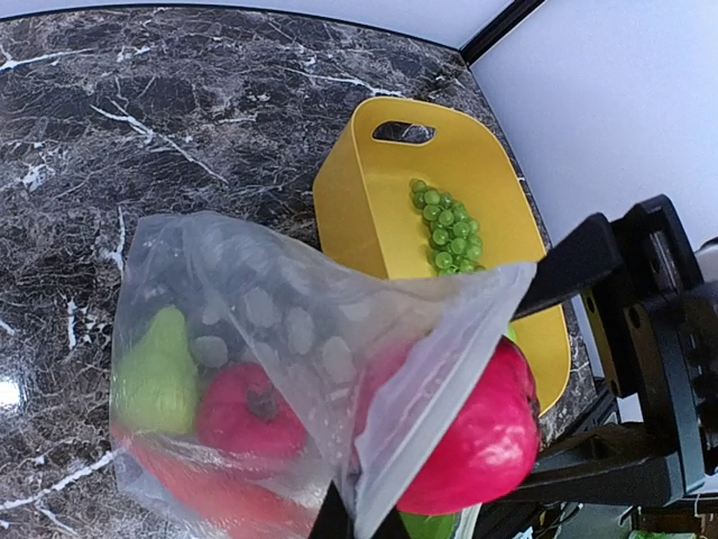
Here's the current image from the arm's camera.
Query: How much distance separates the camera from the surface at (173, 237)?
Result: From the viewpoint of this photo, the surface at (173, 237) is 303 millimetres away.
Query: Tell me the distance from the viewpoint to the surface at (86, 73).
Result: The surface at (86, 73) sits 307 millimetres from the camera.
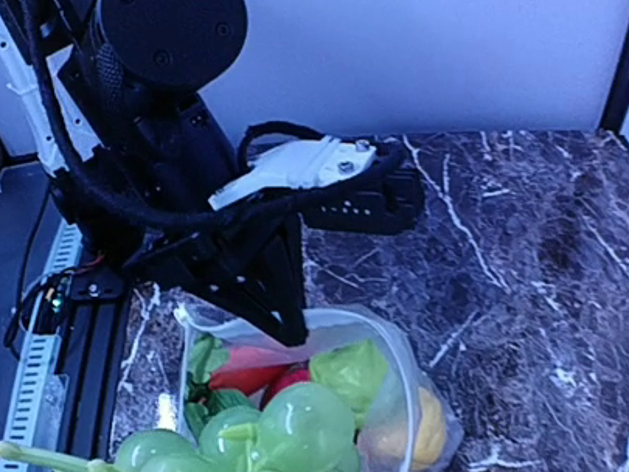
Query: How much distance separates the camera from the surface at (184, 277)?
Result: From the viewpoint of this photo, the surface at (184, 277) is 257 millimetres away.
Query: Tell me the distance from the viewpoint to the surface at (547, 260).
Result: The surface at (547, 260) sits 589 millimetres from the camera.
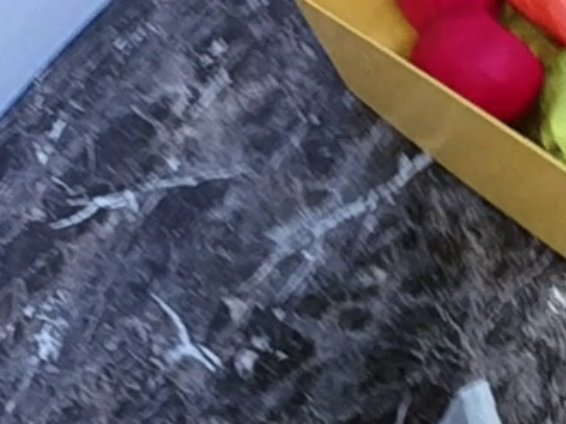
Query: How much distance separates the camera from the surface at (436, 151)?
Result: From the viewpoint of this photo, the surface at (436, 151) is 322 millimetres away.
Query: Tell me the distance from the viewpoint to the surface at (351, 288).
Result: The surface at (351, 288) sits 338 millimetres from the camera.
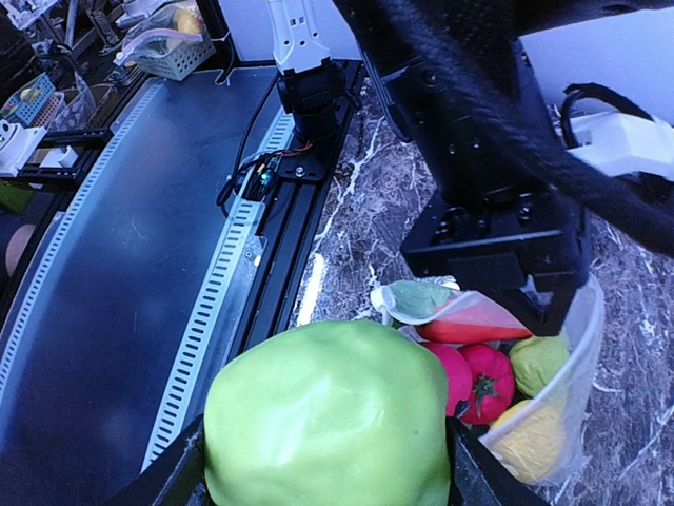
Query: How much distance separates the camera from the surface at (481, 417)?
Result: From the viewpoint of this photo, the surface at (481, 417) is 288 millimetres away.
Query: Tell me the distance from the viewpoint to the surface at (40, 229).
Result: The surface at (40, 229) sits 562 millimetres from the camera.
